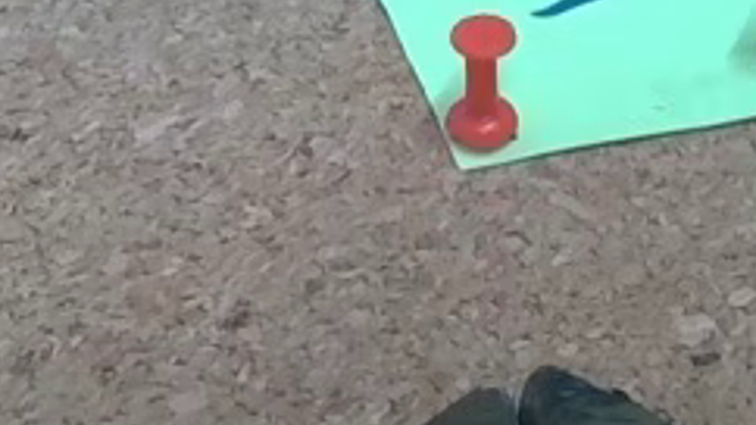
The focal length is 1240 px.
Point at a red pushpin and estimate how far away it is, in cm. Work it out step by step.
Pixel: (482, 126)
Endpoints: (482, 14), (482, 151)
Span in pixels = 151 - 14 = 137 px
Actual span: about 1.5 cm
Distance = focal length * actual span / span in pixels = 1240 * 1.5 / 137 = 13.6 cm
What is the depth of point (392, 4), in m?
0.15
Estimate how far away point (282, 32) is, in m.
0.15
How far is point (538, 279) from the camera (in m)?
0.13
